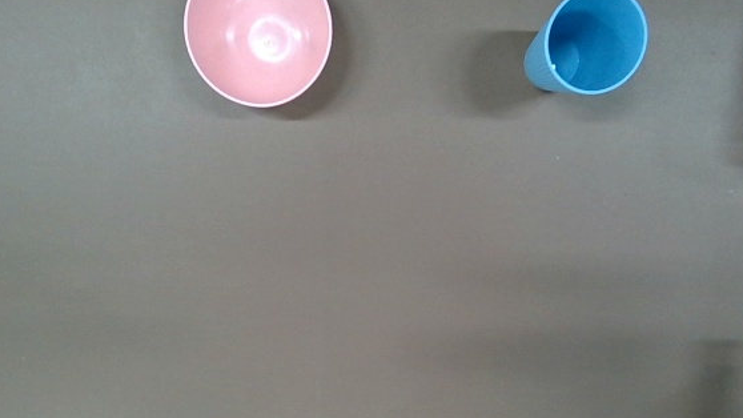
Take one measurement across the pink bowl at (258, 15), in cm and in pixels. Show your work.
Real span ~ 13.5 cm
Opposite edges: (184, 27), (330, 27)
Span in the image = 330 - 184 = 146 px
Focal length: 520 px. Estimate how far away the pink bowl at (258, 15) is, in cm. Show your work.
Distance from the camera = focal length * real span / span in the image = 520 * 13.5 / 146 = 48.1 cm
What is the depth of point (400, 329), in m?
0.579
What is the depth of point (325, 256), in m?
0.562
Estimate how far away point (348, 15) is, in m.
0.508
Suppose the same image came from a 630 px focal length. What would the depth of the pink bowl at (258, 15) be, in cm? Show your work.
Distance from the camera = focal length * real span / span in the image = 630 * 13.5 / 146 = 58.3 cm
